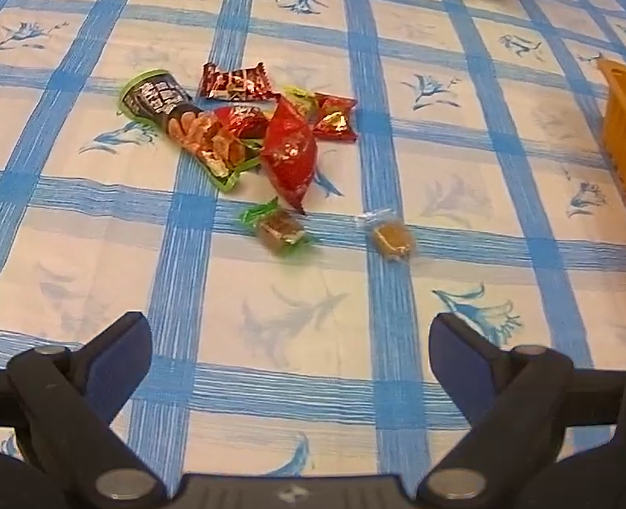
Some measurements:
distance from the spot at pixel (x=195, y=85) to the spot at pixel (x=502, y=448) (centimeters) = 39.9
proximity winner the spot at pixel (x=104, y=208) vs the spot at pixel (x=195, y=85) = spot at pixel (x=104, y=208)
the spot at pixel (x=380, y=375) vs the spot at pixel (x=608, y=314) nearer = spot at pixel (x=380, y=375)
more distant of the spot at pixel (x=287, y=236) / the spot at pixel (x=502, y=448) = spot at pixel (x=287, y=236)
lens-to-spot at pixel (x=96, y=152) distance (centimeters) = 35.6
